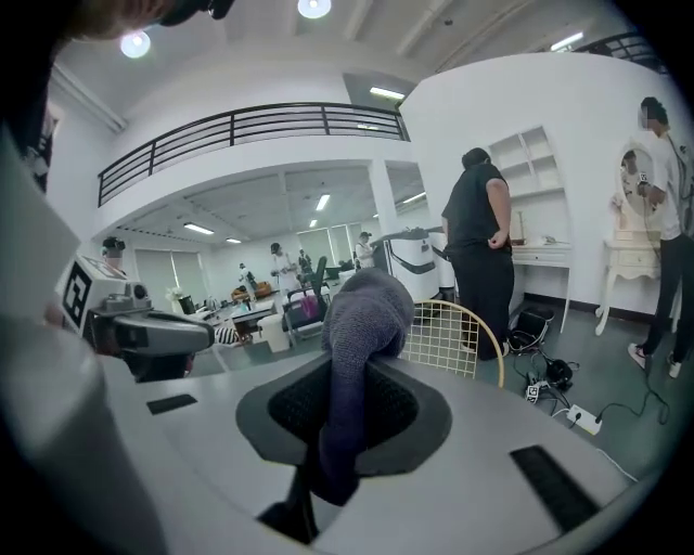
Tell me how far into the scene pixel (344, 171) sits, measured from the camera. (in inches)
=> 123.7 inches
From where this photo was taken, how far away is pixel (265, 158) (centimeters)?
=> 188.0 centimeters
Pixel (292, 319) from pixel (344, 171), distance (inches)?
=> 121.0 inches
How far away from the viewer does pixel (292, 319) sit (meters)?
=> 1.560 meters
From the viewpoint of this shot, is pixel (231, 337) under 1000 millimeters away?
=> no
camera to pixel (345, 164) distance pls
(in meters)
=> 2.384 meters
